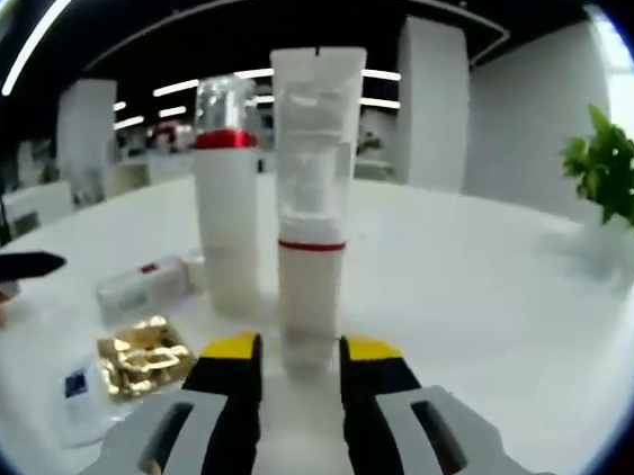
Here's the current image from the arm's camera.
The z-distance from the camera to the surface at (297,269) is 11 cm.
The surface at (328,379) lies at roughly 13 cm from the camera.
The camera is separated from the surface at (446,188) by 239 cm.
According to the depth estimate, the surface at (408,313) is 19 cm from the camera.
